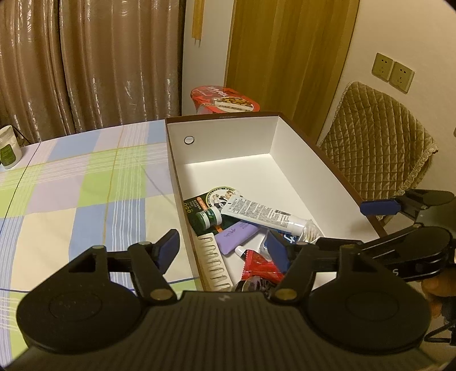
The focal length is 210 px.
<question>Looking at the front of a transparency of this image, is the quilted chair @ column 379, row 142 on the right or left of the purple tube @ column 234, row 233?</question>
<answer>right</answer>
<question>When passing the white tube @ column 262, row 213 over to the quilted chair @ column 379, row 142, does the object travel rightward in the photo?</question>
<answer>yes</answer>
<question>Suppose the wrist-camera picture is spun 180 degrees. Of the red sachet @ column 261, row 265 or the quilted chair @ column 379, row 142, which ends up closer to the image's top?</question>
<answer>the red sachet</answer>
